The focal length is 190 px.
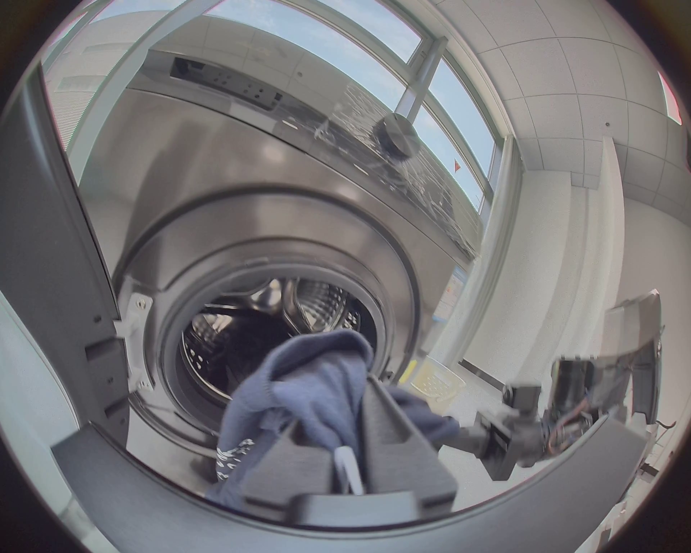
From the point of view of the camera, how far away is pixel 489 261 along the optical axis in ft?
5.10

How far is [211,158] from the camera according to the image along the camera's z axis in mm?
120

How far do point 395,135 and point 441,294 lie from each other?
262 millimetres

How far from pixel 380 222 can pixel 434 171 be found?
0.12 metres

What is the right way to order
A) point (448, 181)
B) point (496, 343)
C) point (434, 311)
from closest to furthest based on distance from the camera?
point (448, 181) < point (434, 311) < point (496, 343)

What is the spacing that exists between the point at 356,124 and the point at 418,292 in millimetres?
242

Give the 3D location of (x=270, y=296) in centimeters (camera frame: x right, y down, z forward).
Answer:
(-19.4, 5.3, 46.4)

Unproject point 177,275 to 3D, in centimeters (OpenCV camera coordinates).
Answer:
(-15.7, 0.0, 13.8)

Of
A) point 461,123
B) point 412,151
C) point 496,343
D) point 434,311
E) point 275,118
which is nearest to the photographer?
point 275,118

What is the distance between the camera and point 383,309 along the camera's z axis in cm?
25.9

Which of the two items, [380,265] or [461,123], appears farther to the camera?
[461,123]

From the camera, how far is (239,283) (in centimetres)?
16.3

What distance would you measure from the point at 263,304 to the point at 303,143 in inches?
16.14

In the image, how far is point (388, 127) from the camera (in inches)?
6.48

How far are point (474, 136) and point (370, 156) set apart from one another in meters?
2.16

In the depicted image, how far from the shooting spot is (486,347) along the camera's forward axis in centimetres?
179.7

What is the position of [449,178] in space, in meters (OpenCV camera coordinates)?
(0.164, -0.154, 0.252)

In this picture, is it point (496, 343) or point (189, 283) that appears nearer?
point (189, 283)

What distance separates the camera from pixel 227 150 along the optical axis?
0.12 meters

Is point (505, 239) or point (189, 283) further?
point (505, 239)

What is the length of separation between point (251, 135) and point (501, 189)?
8.018ft

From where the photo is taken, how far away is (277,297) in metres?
0.47

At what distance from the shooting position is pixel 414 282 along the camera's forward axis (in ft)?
0.89
